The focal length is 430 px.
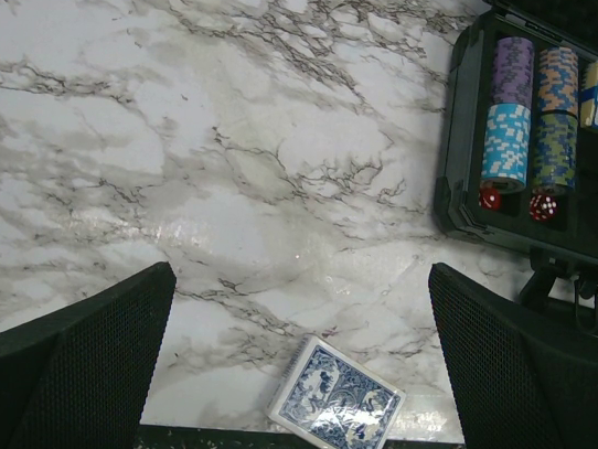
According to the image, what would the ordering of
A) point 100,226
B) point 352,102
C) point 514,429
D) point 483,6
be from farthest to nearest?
point 483,6, point 352,102, point 100,226, point 514,429

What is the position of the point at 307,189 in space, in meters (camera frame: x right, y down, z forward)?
(0.007, -0.029, 0.359)

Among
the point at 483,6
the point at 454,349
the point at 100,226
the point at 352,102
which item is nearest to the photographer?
the point at 454,349

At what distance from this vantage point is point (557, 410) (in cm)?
6.8

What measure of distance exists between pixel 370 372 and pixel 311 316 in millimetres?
61

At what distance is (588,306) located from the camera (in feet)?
1.314

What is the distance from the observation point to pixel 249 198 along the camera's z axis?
0.344 metres

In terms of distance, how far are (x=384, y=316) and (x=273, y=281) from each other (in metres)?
0.099

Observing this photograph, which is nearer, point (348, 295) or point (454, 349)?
point (454, 349)

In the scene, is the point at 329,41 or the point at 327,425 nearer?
the point at 327,425

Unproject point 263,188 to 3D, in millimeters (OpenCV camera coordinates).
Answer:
(-28, -29, 349)

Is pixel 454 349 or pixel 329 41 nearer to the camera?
pixel 454 349

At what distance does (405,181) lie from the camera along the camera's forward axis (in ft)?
1.268

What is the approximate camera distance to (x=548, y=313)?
1.249 feet

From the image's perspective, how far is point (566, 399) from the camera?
0.066 m

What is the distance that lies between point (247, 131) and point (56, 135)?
137 mm

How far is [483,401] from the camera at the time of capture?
3.93 inches

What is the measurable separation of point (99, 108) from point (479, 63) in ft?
1.031

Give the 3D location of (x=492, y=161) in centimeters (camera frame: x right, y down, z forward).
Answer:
(15.8, -5.1, 34.4)

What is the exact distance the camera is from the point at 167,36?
0.349 meters

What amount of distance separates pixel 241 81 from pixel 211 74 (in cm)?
2.4

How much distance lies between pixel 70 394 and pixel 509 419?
9.0 centimetres

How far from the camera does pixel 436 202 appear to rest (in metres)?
0.374
